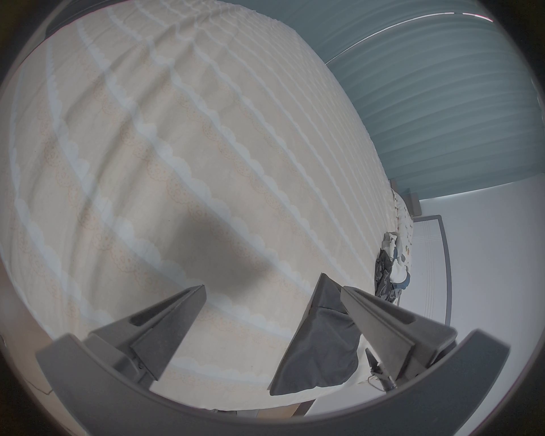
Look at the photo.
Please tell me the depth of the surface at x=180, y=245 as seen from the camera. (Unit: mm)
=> about 120 mm
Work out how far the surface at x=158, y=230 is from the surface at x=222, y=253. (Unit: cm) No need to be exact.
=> about 6 cm
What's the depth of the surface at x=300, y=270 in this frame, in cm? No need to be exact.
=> about 21 cm
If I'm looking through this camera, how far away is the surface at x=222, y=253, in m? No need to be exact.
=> about 0.14 m
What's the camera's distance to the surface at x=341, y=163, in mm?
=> about 375 mm
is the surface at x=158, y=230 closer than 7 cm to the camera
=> no
